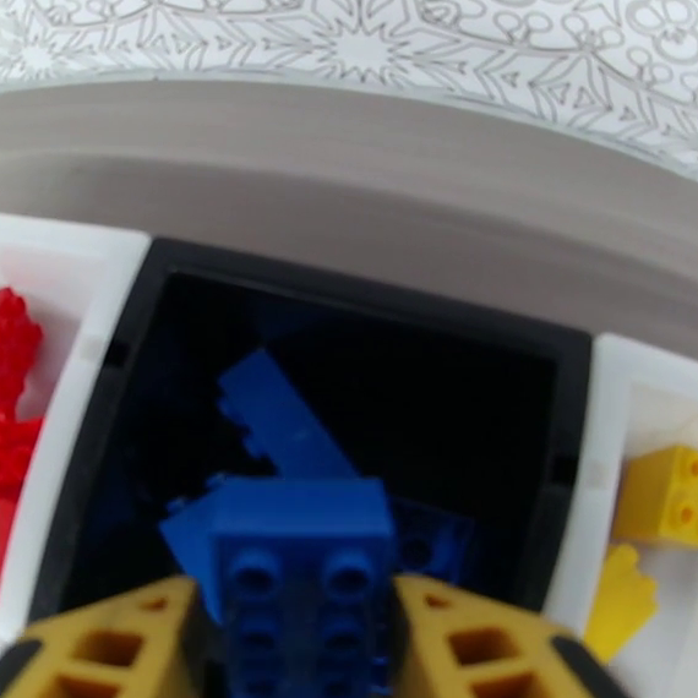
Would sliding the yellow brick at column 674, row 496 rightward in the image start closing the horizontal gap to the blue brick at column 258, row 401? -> No
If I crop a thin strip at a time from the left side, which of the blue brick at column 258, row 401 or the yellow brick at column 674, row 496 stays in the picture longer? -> The yellow brick
